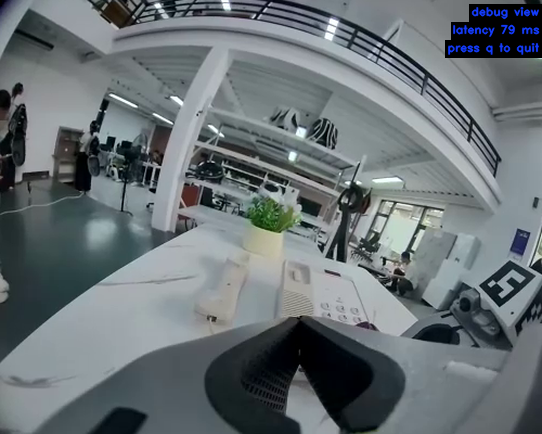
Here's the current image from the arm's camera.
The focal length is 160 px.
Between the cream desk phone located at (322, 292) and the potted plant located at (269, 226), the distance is 0.27 meters.
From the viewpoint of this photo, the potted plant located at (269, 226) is 0.48 meters away.
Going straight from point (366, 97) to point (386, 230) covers 3.84 meters.
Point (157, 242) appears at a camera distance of 1.65 meters.
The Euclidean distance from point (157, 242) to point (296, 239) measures 1.78 meters.
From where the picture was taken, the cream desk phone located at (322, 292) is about 0.25 meters away.
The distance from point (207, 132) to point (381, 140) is 5.58 meters.
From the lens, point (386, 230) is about 3.98 meters away.
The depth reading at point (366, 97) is 1.43 meters.
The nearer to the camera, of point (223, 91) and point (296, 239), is point (296, 239).
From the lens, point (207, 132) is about 5.64 meters away.
